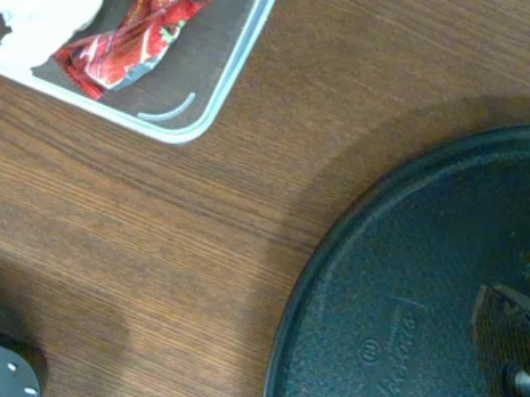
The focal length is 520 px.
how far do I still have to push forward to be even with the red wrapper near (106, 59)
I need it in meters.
0.214

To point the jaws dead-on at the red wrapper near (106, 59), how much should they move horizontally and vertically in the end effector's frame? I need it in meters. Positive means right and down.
(-0.069, 0.022)

